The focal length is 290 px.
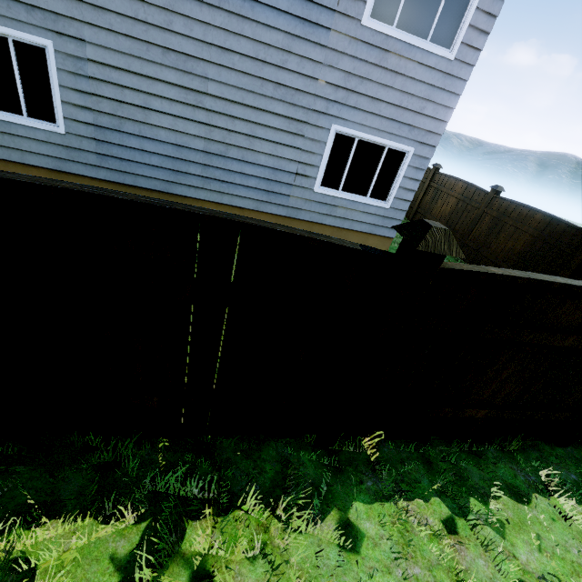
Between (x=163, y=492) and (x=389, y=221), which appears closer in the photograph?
(x=163, y=492)

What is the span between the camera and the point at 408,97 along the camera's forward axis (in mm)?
5973

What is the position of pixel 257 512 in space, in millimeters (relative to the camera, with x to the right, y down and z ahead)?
(-256, 1705, 2240)

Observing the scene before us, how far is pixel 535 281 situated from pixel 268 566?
8.85 feet

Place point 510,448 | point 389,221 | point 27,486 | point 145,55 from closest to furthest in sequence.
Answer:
point 27,486 → point 510,448 → point 145,55 → point 389,221

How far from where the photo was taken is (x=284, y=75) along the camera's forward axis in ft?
18.0

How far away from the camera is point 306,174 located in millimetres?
6527

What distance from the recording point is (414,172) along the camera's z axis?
22.4 feet

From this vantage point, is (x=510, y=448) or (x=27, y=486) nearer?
(x=27, y=486)

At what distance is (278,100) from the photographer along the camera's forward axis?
570 cm

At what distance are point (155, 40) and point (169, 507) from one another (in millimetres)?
6673

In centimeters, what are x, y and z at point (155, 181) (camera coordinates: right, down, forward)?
(-288, -234, 620)

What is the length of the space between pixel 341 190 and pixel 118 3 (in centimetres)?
507

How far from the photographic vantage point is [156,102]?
545 centimetres

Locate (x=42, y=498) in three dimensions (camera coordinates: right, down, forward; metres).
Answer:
(-1.67, 1.39, 1.95)

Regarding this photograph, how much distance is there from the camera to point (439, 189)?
1057 centimetres

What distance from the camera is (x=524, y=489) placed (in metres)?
2.81

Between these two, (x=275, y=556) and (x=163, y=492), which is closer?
(x=275, y=556)

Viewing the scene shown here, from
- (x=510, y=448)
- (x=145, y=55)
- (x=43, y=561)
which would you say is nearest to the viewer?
(x=43, y=561)

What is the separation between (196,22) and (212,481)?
668 cm

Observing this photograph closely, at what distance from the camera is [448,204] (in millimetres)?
10062

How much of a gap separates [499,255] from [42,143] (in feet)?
35.8

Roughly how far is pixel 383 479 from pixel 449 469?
75cm
